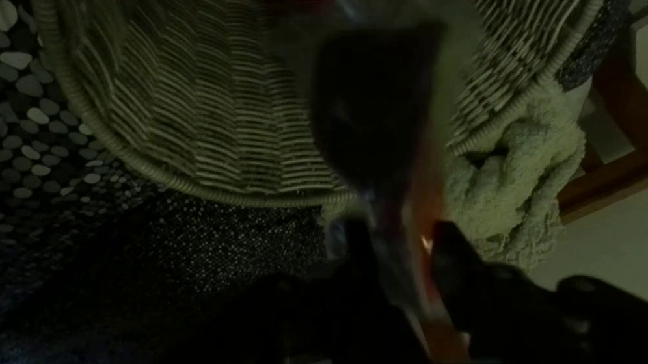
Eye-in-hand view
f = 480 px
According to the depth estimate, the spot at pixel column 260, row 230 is 28.4 inches from the camera.
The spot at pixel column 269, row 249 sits 29.6 inches from the camera.
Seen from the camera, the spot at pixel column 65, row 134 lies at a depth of 21.8 inches.
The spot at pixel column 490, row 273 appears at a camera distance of 5.1 inches.
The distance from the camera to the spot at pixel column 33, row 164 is 22.7 inches.
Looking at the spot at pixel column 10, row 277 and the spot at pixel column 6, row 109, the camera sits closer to the spot at pixel column 6, row 109.
